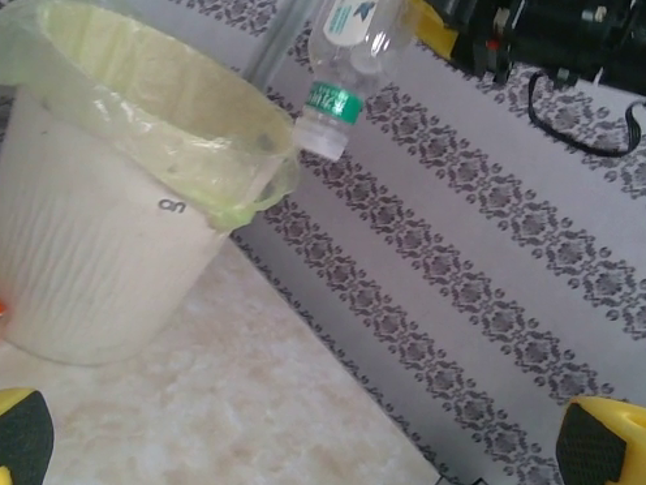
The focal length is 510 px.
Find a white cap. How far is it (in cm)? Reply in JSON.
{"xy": [315, 136], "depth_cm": 36.8}
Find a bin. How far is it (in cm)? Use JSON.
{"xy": [142, 151], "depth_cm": 39.2}
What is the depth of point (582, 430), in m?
0.087
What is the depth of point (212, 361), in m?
0.652
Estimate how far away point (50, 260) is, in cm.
45.6
